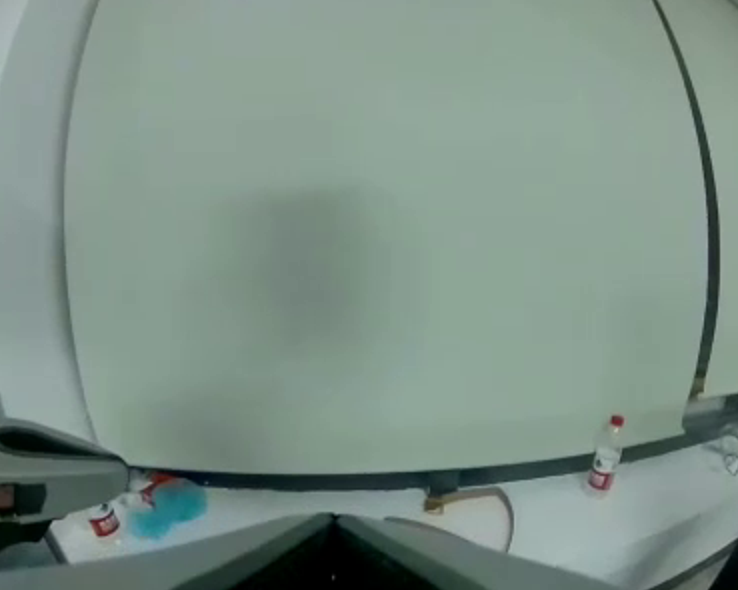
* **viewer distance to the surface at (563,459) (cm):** 71
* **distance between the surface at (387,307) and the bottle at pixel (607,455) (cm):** 67
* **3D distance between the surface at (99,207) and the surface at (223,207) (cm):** 31
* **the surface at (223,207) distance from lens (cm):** 56
